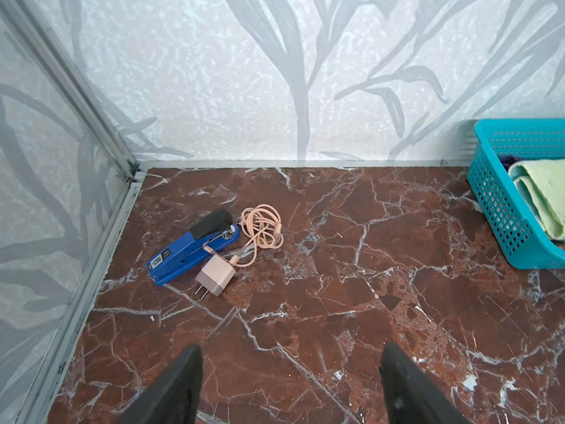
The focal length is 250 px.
> Give me the range from the camera to the point at x=534, y=222. Give it in inches.
13.1
> What is the depth value of the point at x=274, y=165, in inches?
21.8
> What's the range from the camera to the point at x=560, y=71, in inches?
16.4
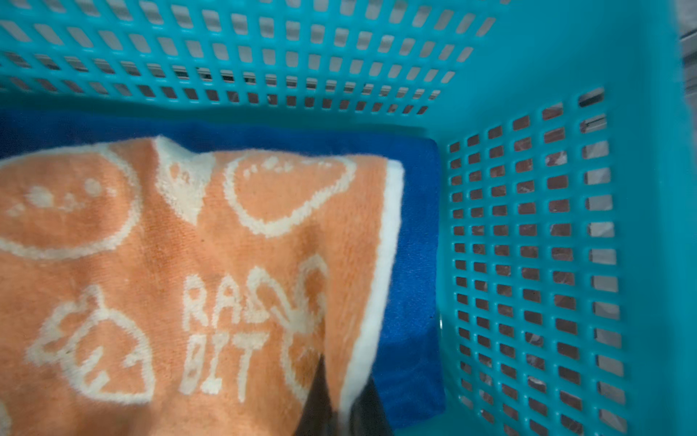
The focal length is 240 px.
> Give me the range from the camera to the point at x=471, y=324. Give it in inches.
6.2
> What is the depth value of the point at x=62, y=175, in inches?
3.9
> What's the range from the camera to the point at x=50, y=225, in inches?
3.9
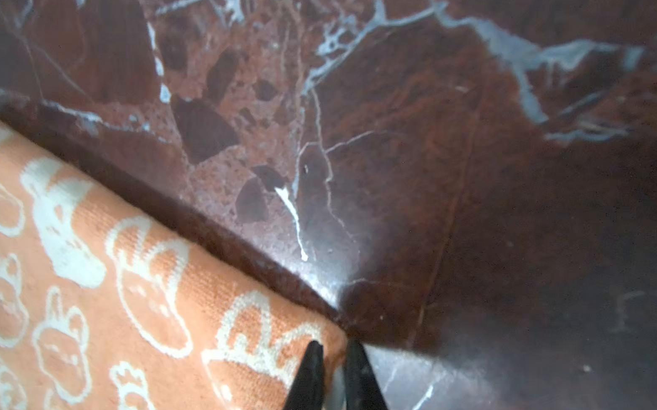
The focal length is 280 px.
> Give me the range from the camera to the point at x=41, y=58. Give it in inches.
5.2
> What is the depth value of the point at x=544, y=35, in inches?
2.6
> What's the range from the camera to the point at x=29, y=58, in inches?
5.3
